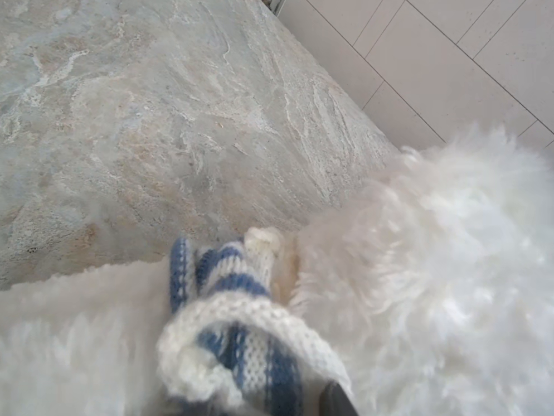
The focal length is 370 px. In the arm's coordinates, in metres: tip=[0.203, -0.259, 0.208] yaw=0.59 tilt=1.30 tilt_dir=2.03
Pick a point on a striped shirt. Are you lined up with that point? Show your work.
Striped shirt: pixel (238, 354)
Spot straight below the gripper: (264, 404)
Error right in the image ≈ -0.013 m
Error up in the image ≈ 0.004 m
Image right, in the arm's axes = (cos(yaw), sin(yaw)) = (cos(0.59), sin(0.59)) = (0.831, 0.556)
Image up, in the arm's axes = (-sin(yaw), cos(yaw)) = (-0.556, 0.831)
Move = error right * image right + error up * image up = -0.013 * (0.831, 0.556) + 0.004 * (-0.556, 0.831) = (-0.013, -0.004) m
New position = tip + move = (0.203, -0.259) + (-0.013, -0.004) = (0.190, -0.263) m
Length of the move = sqrt((-0.013)^2 + (-0.004)^2) = 0.014 m
Lined up (within 0.02 m)? 0.014 < 0.02, so yes
